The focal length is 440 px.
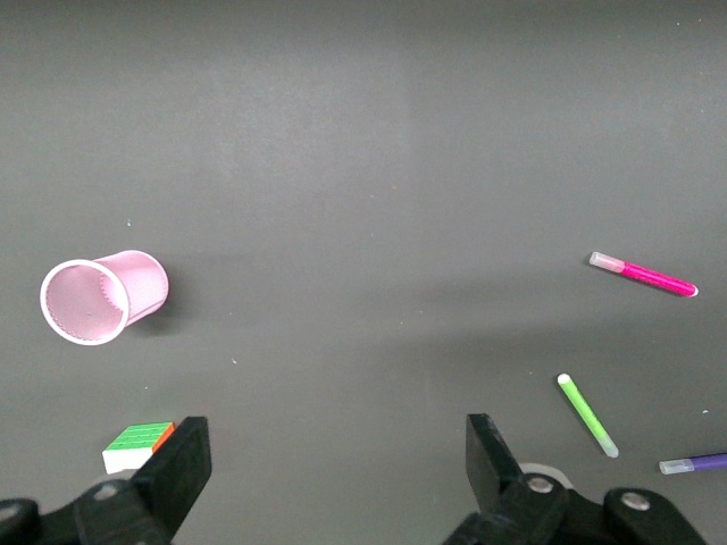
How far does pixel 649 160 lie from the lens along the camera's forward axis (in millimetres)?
494

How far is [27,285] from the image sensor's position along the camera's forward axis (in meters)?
0.54

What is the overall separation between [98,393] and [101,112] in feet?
1.15

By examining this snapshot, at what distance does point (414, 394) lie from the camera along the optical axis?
56.0 centimetres

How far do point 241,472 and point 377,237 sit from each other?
0.37 m

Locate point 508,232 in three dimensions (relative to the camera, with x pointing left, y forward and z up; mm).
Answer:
(-165, 515, 53)

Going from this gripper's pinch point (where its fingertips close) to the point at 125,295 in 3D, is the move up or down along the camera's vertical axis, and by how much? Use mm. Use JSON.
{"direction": "up", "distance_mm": 44}

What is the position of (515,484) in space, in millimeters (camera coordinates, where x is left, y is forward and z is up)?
(-36, 108, -51)

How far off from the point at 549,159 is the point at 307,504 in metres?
0.54

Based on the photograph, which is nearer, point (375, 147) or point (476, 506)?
point (375, 147)

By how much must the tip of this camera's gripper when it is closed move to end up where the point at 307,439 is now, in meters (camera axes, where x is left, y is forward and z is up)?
(0.068, 0.413, -0.152)

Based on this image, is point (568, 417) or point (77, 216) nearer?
point (77, 216)

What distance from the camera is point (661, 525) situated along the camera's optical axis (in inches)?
3.50

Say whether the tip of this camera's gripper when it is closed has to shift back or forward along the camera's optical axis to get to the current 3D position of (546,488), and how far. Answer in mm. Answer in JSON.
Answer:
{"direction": "back", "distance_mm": 62}

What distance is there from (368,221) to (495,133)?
0.17 m

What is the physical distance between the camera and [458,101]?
0.49 meters

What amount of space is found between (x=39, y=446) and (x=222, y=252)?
377 millimetres

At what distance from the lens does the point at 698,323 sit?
20.97 inches

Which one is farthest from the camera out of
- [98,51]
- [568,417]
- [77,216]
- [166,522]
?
[568,417]

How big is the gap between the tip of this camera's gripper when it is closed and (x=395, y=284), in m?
0.37

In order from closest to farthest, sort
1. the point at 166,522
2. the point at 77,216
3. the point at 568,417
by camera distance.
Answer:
the point at 166,522, the point at 77,216, the point at 568,417

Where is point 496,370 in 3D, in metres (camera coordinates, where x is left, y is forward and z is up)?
(-0.163, 0.551, -0.117)

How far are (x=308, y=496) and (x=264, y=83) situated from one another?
526mm

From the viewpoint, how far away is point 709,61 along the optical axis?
1.549 feet

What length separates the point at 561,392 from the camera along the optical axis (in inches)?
21.86

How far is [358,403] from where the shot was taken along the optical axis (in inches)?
22.22

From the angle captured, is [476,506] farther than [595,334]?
Yes
